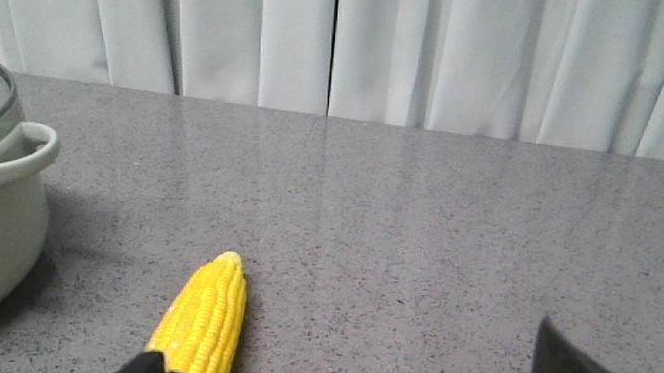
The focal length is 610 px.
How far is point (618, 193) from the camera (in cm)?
66.8
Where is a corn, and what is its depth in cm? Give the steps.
Location: (197, 332)
Opposite edges: (149, 342), (230, 364)
Span in the image = √((230 - 149)² + (364 - 342)²) = 84 px
Actual span ≈ 4.8 cm
Depth = focal length · actual span / span in the image = 610 · 4.8 / 84 = 34.9 cm
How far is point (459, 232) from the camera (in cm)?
56.8
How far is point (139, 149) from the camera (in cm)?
65.7
